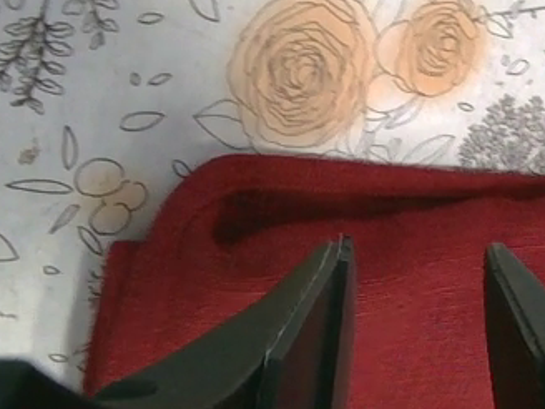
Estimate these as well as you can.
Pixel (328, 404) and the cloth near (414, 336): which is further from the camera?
the cloth near (414, 336)

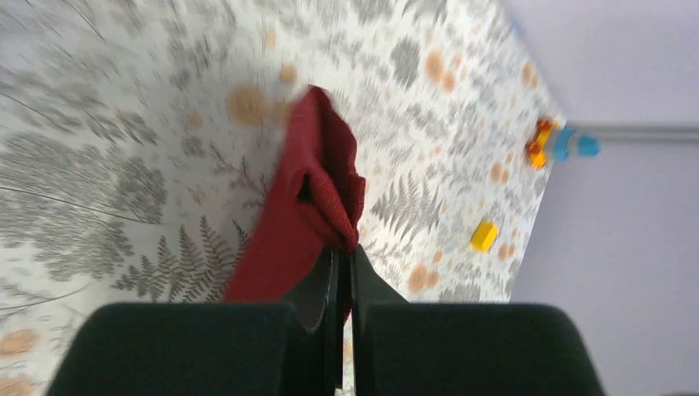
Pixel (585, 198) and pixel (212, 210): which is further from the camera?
pixel (585, 198)

